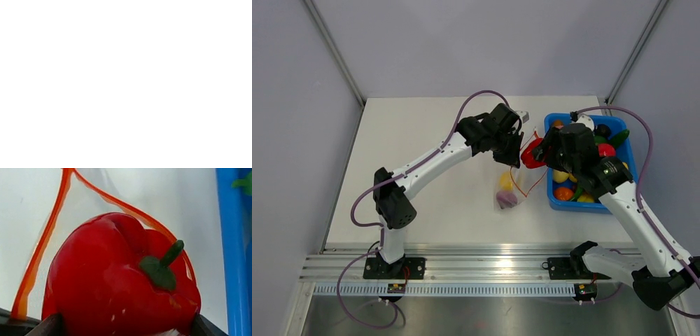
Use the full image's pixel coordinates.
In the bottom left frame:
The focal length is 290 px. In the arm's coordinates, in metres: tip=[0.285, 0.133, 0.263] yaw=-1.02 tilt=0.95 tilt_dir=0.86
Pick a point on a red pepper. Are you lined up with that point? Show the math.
Red pepper: pixel (106, 292)
Spot straight below the gripper: (127, 321)
Gap right in the image ≈ 0.002 m
Gap up in the image ≈ 0.015 m
Image right, in the arm's axes = (cos(yaw), sin(yaw)) = (cos(-1.02), sin(-1.02)) = (0.523, -0.852)
Image up, in the arm's axes = (-sin(yaw), cos(yaw)) = (0.852, 0.523)
Move = gap right × image right + gap up × image up = 0.002 × (0.523, -0.852) + 0.015 × (0.852, 0.523) = (0.014, 0.006) m
Goal = tip + move = (0.285, 0.133) + (0.014, 0.006) = (0.299, 0.139) m
Distance to move = √(0.014² + 0.006²) = 0.015 m
Lined up (within 0.02 m)? 0.015 < 0.02, so yes
